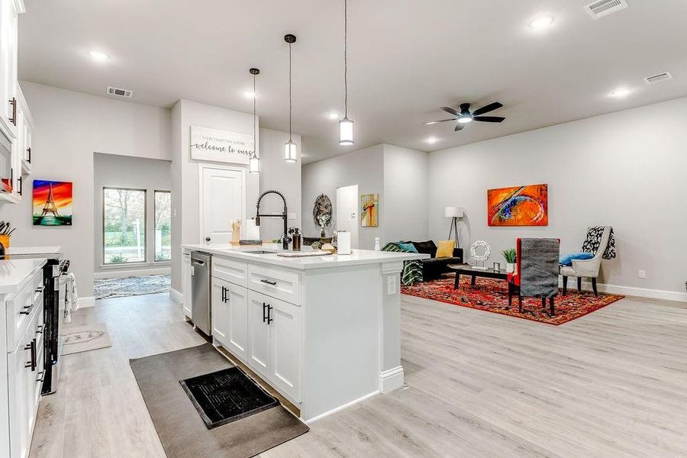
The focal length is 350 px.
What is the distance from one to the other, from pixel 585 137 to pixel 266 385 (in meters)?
6.53

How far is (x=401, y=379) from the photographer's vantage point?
241 centimetres

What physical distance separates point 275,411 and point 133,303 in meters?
4.08

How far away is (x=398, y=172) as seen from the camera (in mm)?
8062

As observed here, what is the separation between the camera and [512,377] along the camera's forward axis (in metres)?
2.56

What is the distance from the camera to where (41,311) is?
7.06 feet

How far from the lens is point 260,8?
300 cm

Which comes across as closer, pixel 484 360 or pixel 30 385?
pixel 30 385

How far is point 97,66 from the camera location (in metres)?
4.05

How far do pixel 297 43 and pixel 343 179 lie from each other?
5.49 m

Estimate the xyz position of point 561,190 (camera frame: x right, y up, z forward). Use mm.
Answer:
(3967, 702, 6309)

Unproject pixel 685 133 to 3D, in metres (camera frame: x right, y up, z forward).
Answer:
(4.97, 1.38, 5.03)

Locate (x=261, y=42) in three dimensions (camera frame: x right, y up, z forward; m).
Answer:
(-0.84, 1.91, 3.54)

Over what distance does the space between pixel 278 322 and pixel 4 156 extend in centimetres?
243

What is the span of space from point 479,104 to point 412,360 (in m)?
4.20

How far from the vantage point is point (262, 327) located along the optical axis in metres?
2.35

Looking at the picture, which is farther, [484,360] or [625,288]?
[625,288]

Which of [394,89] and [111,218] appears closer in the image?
[394,89]

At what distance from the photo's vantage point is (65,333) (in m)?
3.67

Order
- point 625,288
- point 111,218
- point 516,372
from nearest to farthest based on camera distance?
point 516,372, point 625,288, point 111,218

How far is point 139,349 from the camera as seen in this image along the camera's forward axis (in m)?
3.20

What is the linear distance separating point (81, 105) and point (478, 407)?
5.96 m

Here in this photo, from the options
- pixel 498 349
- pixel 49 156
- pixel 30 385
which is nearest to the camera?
pixel 30 385
